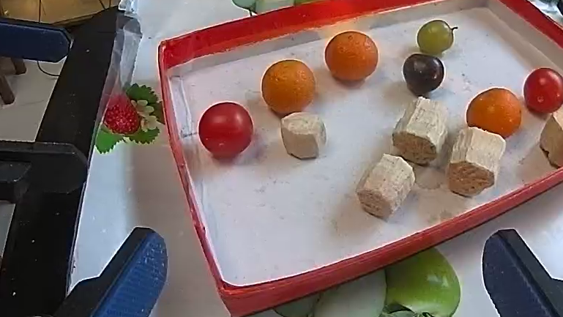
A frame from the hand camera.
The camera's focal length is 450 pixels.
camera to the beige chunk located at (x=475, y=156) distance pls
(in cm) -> 22.9 centimeters
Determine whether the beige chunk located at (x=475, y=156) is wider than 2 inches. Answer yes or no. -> no
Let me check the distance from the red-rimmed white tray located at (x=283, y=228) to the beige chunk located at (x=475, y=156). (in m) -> 0.107 meters
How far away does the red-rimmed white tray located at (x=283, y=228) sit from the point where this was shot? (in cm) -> 22.7 centimeters
